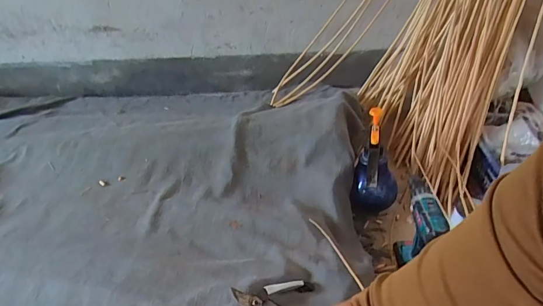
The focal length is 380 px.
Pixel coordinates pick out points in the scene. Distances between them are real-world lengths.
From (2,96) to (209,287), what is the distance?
4.166 ft

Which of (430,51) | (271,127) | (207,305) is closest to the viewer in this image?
(207,305)

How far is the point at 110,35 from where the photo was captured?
1.304 m

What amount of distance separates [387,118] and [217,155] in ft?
1.906

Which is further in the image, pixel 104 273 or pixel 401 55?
pixel 401 55

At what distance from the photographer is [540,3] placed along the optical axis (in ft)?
3.383

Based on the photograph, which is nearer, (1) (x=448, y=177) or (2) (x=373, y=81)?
(1) (x=448, y=177)

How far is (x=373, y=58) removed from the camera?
4.384ft

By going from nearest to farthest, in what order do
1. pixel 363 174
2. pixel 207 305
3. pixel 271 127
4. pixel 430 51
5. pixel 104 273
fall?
pixel 207 305 < pixel 104 273 < pixel 363 174 < pixel 271 127 < pixel 430 51

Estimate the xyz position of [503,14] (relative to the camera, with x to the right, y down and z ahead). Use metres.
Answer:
(0.638, -0.382, 1.050)

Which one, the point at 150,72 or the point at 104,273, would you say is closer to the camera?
the point at 104,273

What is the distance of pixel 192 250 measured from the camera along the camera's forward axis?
833 millimetres

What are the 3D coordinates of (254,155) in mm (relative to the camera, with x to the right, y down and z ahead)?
(-47, 6, 1030)

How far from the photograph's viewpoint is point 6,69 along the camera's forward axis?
1403 millimetres

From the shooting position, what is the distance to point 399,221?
1006 millimetres

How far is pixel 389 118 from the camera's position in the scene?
125.4cm

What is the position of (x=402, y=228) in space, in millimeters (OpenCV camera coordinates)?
(338, 194, 983)

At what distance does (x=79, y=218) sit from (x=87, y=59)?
27.68 inches

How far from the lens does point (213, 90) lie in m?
1.479

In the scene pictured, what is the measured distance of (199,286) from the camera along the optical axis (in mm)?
720

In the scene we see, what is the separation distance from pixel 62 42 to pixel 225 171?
80.8cm

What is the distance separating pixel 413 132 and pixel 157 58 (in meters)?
0.915

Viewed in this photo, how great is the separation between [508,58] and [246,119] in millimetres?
748
